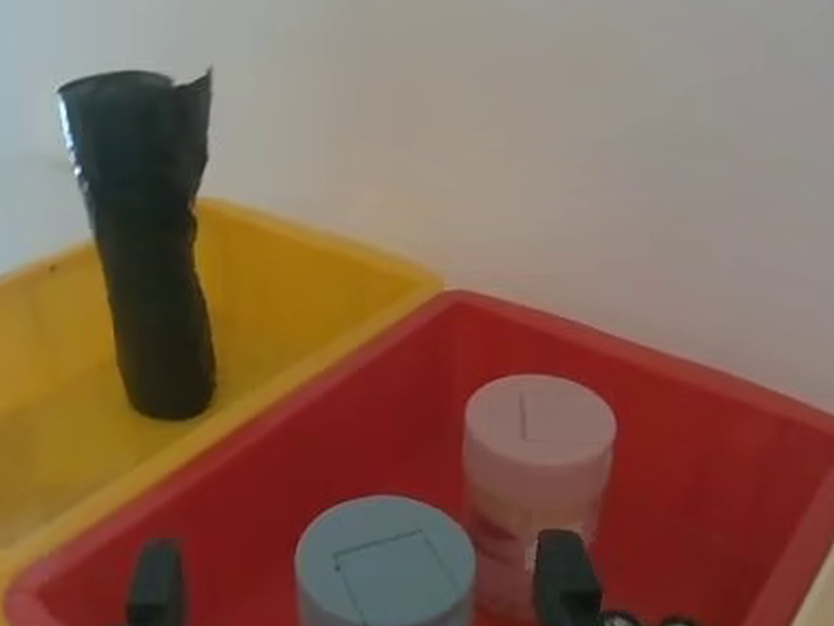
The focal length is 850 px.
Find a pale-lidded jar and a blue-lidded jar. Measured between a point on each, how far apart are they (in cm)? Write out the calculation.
Pale-lidded jar: at (541, 489), depth ≈ 26.9 cm
Blue-lidded jar: at (380, 609), depth ≈ 21.5 cm
Gap across the image ≈ 6.0 cm
Depth gap = 26.9 − 21.5 = 5.4 cm
Straight-line distance = √(gap across the image² + depth gap²) = √(6.0² + 5.4²) = 8.1 cm
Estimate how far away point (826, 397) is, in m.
0.356
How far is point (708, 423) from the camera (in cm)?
31.8
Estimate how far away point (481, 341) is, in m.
0.375
